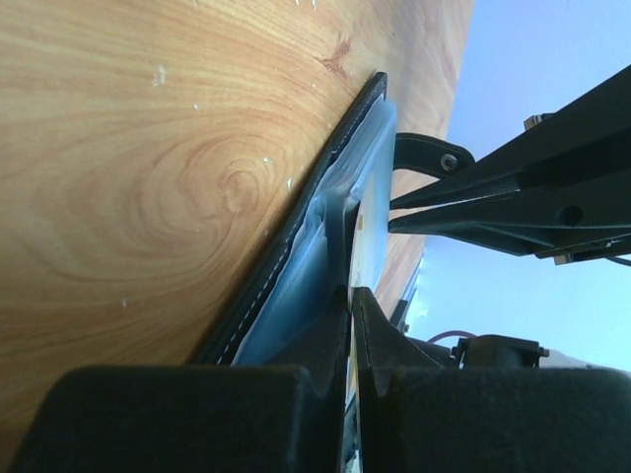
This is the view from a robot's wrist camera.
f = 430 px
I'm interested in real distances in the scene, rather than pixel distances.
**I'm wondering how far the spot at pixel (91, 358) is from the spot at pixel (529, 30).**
70.2 cm.

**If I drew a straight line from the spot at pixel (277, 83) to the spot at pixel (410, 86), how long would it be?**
18.2 cm.

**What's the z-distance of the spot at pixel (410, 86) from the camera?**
25.9 cm.

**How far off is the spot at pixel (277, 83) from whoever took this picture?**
10.0 cm.

